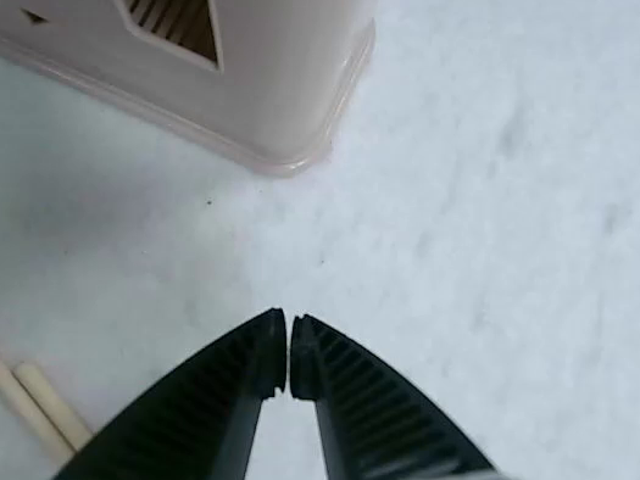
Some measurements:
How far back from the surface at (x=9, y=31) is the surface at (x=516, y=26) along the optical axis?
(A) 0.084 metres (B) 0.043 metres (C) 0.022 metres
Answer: B
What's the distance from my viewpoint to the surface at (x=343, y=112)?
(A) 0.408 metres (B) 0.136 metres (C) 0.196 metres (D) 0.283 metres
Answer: C
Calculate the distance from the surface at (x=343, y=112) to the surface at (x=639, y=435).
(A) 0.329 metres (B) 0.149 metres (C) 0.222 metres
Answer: B
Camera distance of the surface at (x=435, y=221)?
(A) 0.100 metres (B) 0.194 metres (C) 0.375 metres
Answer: B
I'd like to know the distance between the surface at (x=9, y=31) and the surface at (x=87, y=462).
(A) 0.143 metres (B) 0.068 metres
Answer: A
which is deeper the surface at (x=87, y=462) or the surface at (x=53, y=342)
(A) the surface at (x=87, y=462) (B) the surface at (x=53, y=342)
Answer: B
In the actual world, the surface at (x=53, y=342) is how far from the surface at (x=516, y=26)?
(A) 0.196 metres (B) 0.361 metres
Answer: A
